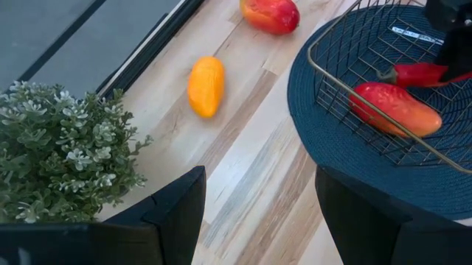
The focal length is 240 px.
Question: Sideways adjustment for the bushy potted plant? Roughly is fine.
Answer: left 17 centimetres

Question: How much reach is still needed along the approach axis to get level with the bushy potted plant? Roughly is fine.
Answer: about 10 centimetres

